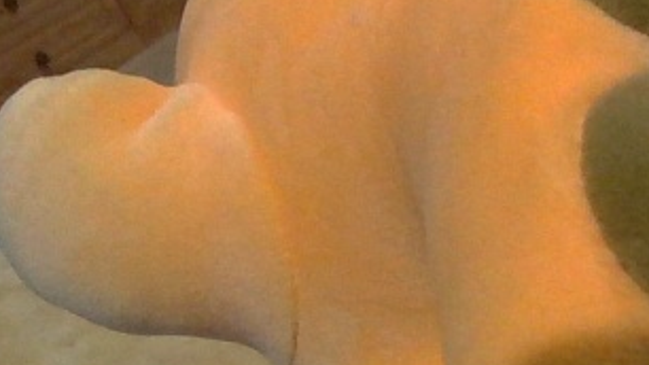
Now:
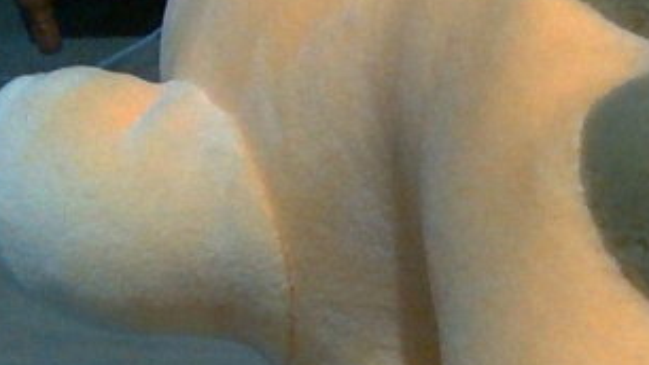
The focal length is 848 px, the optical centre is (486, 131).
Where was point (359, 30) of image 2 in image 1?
moved
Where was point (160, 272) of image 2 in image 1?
moved
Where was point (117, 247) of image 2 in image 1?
moved
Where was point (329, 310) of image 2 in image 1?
moved
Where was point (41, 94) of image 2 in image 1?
moved
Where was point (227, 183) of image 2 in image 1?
moved
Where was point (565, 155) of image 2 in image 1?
moved
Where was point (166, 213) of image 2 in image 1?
moved
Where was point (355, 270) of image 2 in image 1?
moved
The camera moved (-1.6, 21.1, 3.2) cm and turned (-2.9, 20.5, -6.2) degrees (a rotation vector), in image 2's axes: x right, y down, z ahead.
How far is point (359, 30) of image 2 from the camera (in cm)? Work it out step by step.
Same point in image 1: it moved, so can't triangulate
Depth ≈ 10.8 cm
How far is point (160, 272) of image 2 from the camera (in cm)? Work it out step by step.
Same point in image 1: it moved, so can't triangulate
Depth ≈ 11.8 cm
